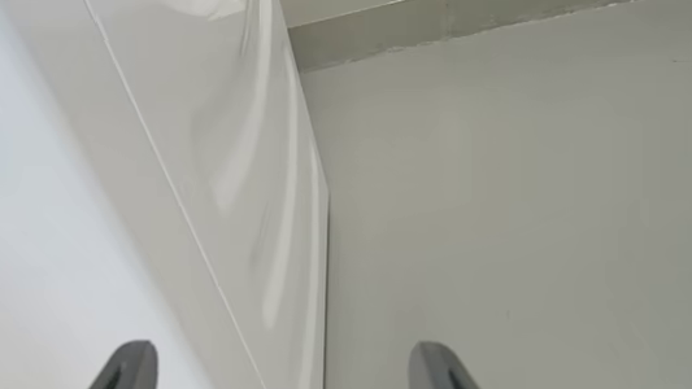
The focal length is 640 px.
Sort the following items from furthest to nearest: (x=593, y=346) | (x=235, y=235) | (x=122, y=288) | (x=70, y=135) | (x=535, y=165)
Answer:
(x=535, y=165), (x=593, y=346), (x=235, y=235), (x=122, y=288), (x=70, y=135)

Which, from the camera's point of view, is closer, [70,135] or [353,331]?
[70,135]

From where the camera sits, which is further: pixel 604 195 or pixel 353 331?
pixel 604 195

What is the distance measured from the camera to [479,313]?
0.602 meters

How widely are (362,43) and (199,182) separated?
789 millimetres

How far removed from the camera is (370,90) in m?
0.980

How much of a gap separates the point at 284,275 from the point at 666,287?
1.132 ft

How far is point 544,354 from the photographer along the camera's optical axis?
0.550m

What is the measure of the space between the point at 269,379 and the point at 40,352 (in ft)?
0.495

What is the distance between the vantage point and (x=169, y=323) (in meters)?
0.251

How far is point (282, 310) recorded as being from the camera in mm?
441

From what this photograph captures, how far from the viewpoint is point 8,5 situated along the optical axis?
17.8cm

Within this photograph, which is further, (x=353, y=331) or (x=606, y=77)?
(x=606, y=77)

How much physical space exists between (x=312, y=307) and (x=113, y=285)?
333 millimetres

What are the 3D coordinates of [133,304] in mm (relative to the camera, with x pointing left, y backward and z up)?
(85, -242, -43)

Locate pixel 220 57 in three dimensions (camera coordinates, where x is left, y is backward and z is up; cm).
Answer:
(7.7, -39.2, 8.1)

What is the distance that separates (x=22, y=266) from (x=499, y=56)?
849 mm

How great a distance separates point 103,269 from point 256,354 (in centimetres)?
14.6

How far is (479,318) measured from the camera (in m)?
0.596

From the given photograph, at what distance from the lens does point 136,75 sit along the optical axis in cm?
25.7

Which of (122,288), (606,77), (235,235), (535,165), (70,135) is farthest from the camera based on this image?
(606,77)

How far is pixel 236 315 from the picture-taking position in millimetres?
333

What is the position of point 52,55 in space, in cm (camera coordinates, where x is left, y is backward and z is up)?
(9.1, -19.7, 4.3)
